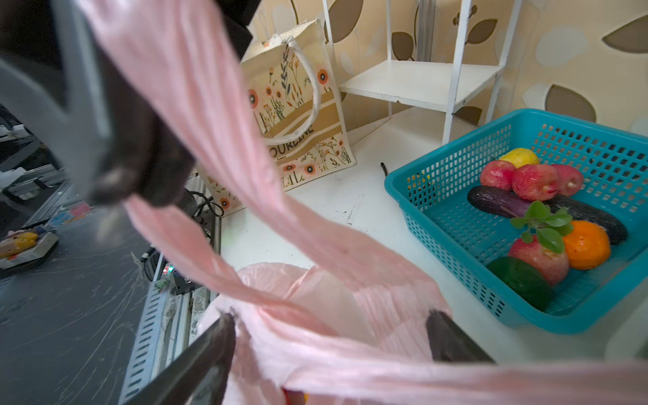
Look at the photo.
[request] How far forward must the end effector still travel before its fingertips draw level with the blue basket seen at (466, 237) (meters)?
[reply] Still 0.250 m.
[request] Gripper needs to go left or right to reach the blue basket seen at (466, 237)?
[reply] Right!
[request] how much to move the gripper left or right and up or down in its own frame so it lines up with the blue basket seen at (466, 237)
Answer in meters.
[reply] It's 0.231 m to the right and 0.142 m down.
